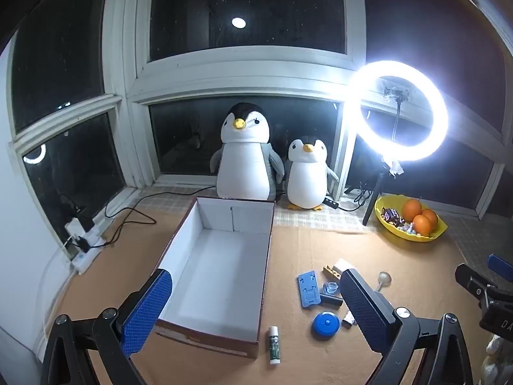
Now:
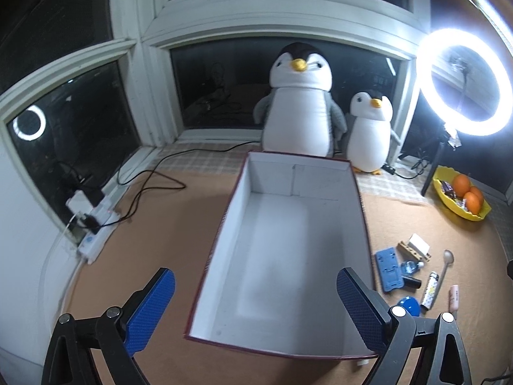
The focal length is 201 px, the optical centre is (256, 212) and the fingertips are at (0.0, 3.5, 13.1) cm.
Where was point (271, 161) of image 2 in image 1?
[213, 204]
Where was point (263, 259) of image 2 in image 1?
[203, 279]
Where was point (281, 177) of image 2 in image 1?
[224, 217]
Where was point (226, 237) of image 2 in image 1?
[173, 259]
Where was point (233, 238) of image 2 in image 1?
[181, 263]
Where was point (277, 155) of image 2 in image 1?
[217, 199]
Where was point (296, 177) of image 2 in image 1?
[234, 216]
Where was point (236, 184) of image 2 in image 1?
[183, 222]
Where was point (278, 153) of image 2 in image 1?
[218, 198]
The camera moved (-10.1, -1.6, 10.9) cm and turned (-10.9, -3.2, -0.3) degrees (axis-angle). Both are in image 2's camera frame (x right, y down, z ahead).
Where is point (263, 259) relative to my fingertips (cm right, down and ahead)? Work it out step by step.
Same point in image 1: (203, 279)
Lens distortion: too large to triangulate
Estimated depth ≈ 31.4 cm
Right of the camera ≈ 1.2 cm
Down from the camera ≈ 7.6 cm
From the fingertips = (right, down, depth) − fingertips = (1.2, 7.6, 31.4) − (0.0, 3.5, 13.1) = (1.2, 4.1, 18.3) cm
Between the fingers? no
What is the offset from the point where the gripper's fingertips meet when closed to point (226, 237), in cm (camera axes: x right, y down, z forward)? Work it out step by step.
Same point in image 1: (173, 259)
Lens distortion: too large to triangulate
Estimated depth ≈ 26.4 cm
Right of the camera = (x − centre x) × depth / focal length = (226 − 256) × 26.4 / 201 = -3.9 cm
Down from the camera = (y − centre y) × depth / focal length = (237 − 212) × 26.4 / 201 = 3.3 cm
From the fingertips = (right, down, depth) − fingertips = (-3.9, 3.3, 26.4) − (0.0, 3.5, 13.1) = (-3.9, -0.2, 13.3) cm
Between the fingers? no
